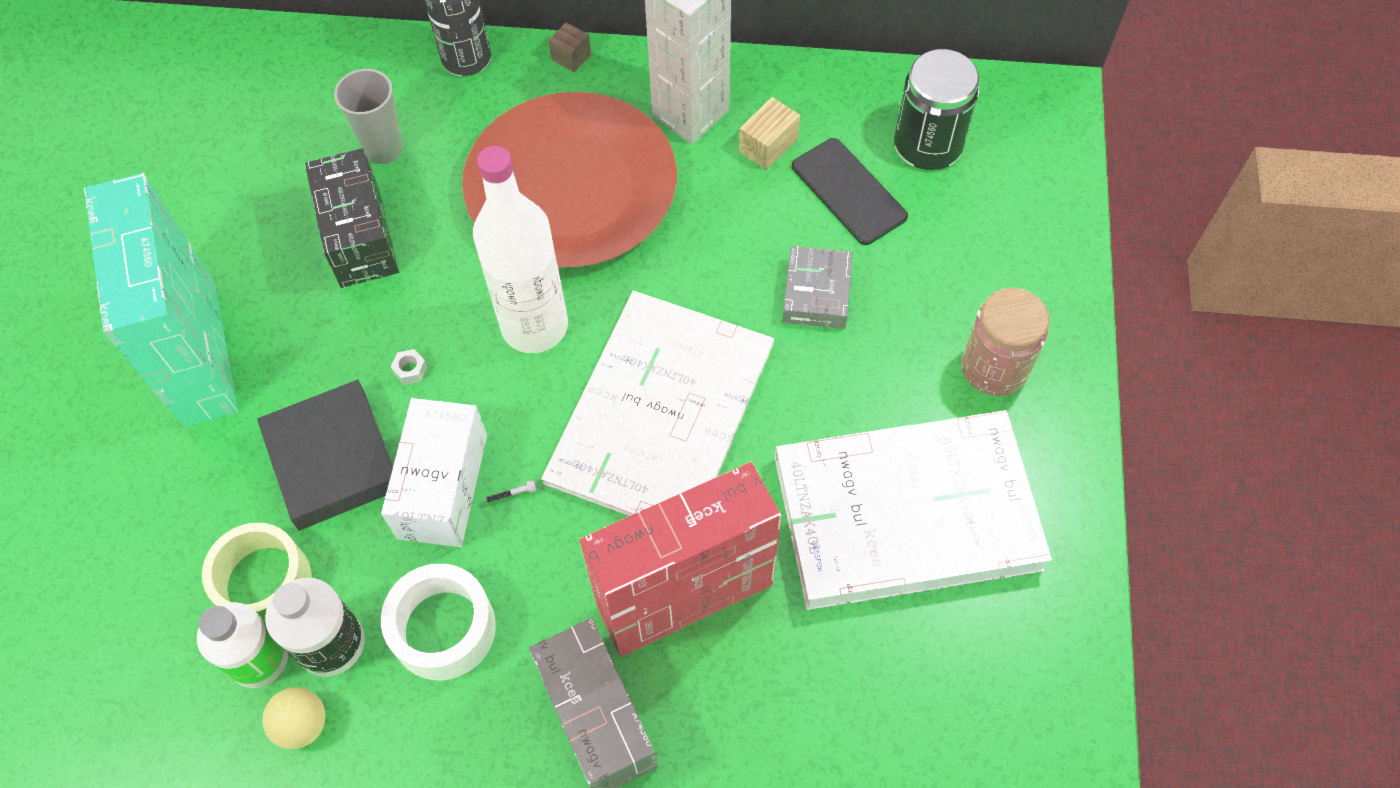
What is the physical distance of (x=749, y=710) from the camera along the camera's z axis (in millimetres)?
1265

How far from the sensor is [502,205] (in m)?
1.231

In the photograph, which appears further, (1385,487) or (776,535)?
(1385,487)

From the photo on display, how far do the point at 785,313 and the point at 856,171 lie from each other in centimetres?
22.1

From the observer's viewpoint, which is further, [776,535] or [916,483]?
[916,483]

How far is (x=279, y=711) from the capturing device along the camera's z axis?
1.212 meters

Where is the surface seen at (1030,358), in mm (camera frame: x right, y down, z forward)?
(340, -37, 1342)

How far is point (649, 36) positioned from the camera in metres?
1.462

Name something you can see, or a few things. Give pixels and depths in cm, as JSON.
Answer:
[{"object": "block", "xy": [769, 133], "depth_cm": 152.2}, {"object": "box", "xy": [327, 454], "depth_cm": 135.6}]

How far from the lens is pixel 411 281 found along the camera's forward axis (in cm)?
148.8

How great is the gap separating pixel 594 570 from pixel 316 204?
58.8cm

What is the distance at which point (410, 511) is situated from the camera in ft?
4.205

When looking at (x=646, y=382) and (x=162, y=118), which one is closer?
(x=646, y=382)

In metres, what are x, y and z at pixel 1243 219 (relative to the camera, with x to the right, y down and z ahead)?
(0.921, -0.296, 2.210)

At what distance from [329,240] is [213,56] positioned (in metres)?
0.393

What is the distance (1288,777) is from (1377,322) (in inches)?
34.72

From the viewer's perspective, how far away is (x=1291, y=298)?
237.5 cm

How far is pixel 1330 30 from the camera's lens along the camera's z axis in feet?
9.032
